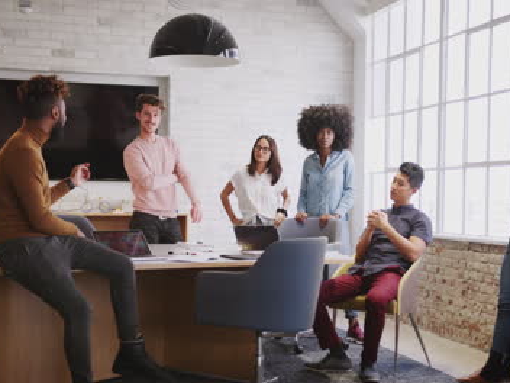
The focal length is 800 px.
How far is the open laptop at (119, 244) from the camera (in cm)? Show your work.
Opposite edges: (96, 241), (147, 241)
Physical size ≈ 26.0 cm
Apparent size = 147 − 96 = 51 px
Depth = focal length × physical size / apparent size = 800 × 26.0 / 51 = 407.8 cm
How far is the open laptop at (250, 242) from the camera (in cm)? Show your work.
Opposite edges: (222, 256), (277, 231)
Physical size ≈ 33.9 cm
Apparent size = √((277 − 222)² + (256 − 231)²) = 60 px
Depth = focal length × physical size / apparent size = 800 × 33.9 / 60 = 452.0 cm
